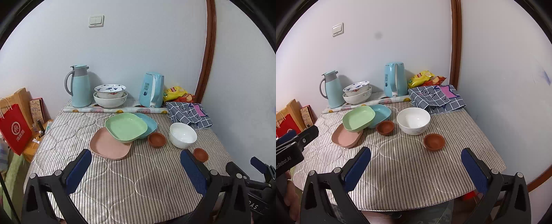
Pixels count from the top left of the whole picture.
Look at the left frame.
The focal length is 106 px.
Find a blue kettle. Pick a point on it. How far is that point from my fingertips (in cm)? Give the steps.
Where the fingertips would meet: pixel (136, 147), depth ≈ 13.1 cm
Blue kettle: pixel (151, 89), depth ≈ 55.8 cm
Ahead = object depth − fingertip depth = 55.8 − 13.1 = 42.7 cm
Right of the fingertips ≈ 8.4 cm
Down from the fingertips ≈ -20.2 cm
Distance = √(ahead² + right² + down²) = √(42.7² + 8.4² + (-20.2)²) = 48.0 cm
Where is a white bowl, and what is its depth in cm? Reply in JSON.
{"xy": [182, 135], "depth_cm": 43.2}
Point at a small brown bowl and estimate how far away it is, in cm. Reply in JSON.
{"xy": [156, 139], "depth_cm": 41.6}
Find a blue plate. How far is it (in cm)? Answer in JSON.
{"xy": [150, 121], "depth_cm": 49.2}
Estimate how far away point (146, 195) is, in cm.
24.2
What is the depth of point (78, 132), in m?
0.408
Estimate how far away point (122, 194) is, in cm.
23.7
